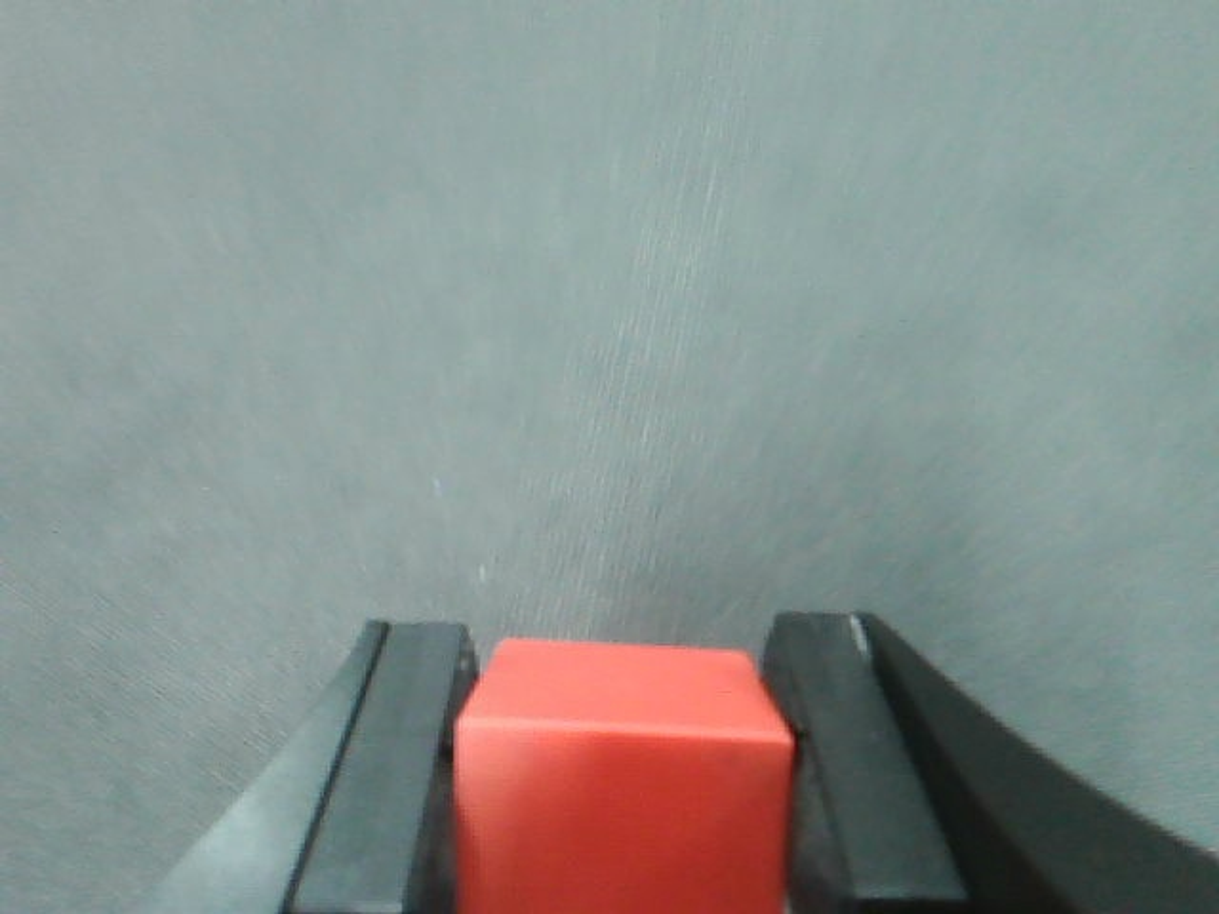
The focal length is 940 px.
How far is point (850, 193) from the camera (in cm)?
33.3
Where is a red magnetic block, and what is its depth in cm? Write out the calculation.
Position in the image: (623, 770)
Endpoints: (456, 776), (789, 776)
Size in the image = 789 - 456 = 333 px
True size ≈ 3.2 cm
Distance from the camera = focal length × true size / size in the image = 940 × 3.2 / 333 = 9.0 cm
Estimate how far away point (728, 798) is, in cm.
9.2
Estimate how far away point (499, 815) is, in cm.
9.2
